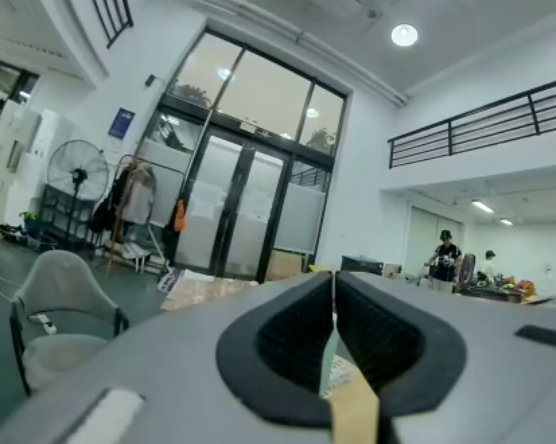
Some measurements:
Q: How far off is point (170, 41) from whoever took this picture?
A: 2.49 m.
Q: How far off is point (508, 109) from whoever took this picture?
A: 1.42 m.
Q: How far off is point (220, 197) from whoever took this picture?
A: 3.29 m.
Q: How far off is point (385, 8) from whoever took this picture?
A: 2.05 m.
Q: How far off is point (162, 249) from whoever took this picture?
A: 3.08 m.
